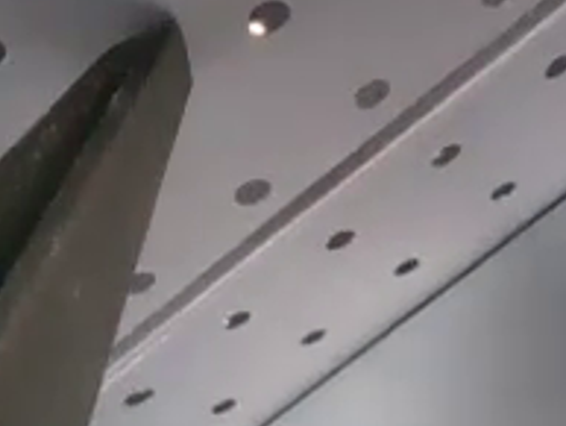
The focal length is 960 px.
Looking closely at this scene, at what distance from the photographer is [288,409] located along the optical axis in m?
0.219

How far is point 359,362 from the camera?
0.212 m

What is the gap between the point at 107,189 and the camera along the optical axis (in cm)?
10.9

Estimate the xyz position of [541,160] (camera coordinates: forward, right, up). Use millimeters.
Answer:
(181, 50, 10)

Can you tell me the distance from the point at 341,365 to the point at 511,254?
4.5 cm

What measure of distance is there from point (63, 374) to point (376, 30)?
6.9 cm

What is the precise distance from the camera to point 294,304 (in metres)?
0.193

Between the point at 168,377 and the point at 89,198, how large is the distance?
9.6 cm

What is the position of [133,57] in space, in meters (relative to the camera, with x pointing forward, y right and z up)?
(0.124, -0.018, 0.020)

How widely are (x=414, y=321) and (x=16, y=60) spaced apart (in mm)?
109

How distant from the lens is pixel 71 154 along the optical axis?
109mm

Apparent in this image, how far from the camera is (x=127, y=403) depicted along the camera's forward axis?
199 mm

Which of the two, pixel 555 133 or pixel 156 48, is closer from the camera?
pixel 156 48

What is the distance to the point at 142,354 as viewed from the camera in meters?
0.187

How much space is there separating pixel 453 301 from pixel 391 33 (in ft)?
0.255

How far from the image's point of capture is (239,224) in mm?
168

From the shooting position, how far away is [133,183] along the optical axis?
118 mm

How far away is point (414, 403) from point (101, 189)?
0.380 ft

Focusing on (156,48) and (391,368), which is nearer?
(156,48)

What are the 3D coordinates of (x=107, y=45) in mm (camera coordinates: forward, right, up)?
(130, -22, 22)
